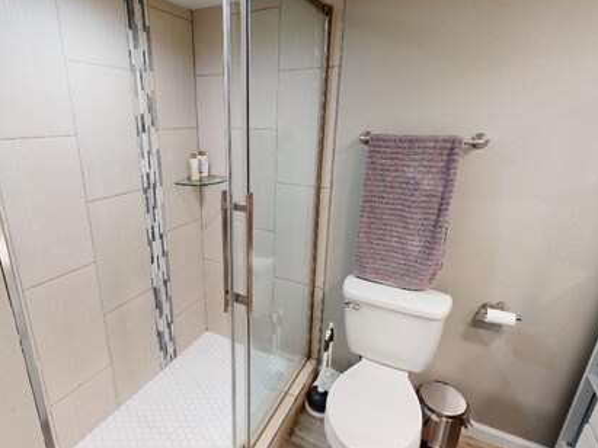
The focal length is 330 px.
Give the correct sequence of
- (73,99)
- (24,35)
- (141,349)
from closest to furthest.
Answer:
(24,35) → (73,99) → (141,349)

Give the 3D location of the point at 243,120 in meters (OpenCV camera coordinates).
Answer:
(-0.19, -0.33, 1.05)

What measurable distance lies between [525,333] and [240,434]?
1265 millimetres

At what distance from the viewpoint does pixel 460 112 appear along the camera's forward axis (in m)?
1.44

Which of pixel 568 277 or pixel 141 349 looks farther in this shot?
pixel 141 349

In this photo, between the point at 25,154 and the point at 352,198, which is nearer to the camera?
the point at 25,154

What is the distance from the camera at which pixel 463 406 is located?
1.60 meters

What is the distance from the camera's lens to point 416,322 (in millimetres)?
1489

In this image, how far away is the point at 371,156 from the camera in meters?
1.50

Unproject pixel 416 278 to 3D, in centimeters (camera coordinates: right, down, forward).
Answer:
(49, 23, 153)

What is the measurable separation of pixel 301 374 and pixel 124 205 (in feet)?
4.38

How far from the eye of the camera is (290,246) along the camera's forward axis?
5.56 ft

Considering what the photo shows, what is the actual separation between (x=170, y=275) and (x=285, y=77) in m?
1.25

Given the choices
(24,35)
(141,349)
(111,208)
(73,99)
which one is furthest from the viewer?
(141,349)

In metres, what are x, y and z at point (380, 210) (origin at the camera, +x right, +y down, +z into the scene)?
(0.34, -0.06, 1.53)

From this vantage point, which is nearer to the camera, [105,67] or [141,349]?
[105,67]

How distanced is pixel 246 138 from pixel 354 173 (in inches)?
28.6

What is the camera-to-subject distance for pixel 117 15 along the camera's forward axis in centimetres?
134

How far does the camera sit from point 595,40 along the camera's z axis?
4.13 feet

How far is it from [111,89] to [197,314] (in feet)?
4.72

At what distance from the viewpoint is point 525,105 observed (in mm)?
1364

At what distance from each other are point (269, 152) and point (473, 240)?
0.94m

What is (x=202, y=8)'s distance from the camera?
1.71m
